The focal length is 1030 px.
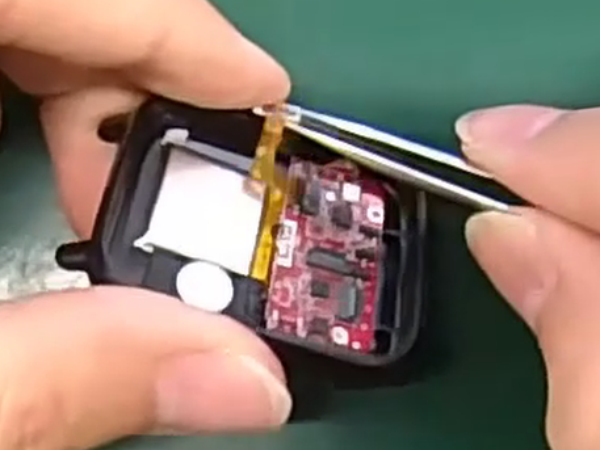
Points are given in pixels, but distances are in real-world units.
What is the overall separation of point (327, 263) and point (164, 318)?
0.097ft

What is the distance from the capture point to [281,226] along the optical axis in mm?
139

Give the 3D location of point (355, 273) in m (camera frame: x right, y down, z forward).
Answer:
(0.007, 0.007, 0.138)

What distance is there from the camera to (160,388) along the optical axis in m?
0.117

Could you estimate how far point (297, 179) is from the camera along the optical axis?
0.473 feet

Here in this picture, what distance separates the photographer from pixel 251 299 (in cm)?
12.9

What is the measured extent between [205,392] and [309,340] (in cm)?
1.7

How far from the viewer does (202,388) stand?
0.387 ft

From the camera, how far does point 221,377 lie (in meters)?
0.118

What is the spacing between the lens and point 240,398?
0.119 meters

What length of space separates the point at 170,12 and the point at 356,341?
1.89 inches

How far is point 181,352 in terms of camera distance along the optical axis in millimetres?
115

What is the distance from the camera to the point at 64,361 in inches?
4.37

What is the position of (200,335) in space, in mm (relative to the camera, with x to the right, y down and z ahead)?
(-11, 13, 116)

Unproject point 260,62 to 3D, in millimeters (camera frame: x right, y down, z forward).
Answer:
(-5, -22, 139)

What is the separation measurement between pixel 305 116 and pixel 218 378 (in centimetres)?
4.2
